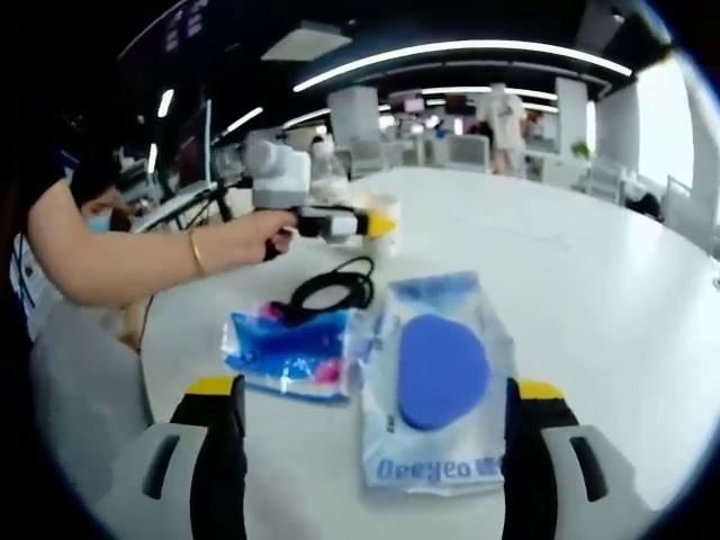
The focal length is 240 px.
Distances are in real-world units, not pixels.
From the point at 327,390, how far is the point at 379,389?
1.64 inches

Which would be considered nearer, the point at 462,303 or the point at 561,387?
the point at 561,387

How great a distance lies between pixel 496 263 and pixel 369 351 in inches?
8.78

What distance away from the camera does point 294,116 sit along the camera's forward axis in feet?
14.336

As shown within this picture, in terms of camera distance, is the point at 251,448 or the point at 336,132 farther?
the point at 336,132

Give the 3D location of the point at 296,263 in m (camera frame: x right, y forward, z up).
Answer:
(-0.121, 0.373, 0.017)

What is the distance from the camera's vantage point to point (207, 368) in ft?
0.660

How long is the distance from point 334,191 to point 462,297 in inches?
9.75

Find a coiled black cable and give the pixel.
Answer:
(332, 290)

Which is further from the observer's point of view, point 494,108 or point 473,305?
point 494,108

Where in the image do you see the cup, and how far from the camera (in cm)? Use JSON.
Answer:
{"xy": [383, 206], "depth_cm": 31.9}

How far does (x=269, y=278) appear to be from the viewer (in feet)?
1.132

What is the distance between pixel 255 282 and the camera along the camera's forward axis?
0.339 meters

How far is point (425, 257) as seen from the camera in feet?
1.126

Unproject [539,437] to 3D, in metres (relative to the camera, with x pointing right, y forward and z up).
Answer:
(0.056, 0.051, -0.054)

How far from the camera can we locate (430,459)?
0.361 ft

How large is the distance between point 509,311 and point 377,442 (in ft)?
0.624

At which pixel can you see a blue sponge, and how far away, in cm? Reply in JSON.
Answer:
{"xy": [439, 377], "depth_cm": 16.6}

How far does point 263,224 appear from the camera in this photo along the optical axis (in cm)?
23.1

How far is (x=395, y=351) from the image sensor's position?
7.86 inches
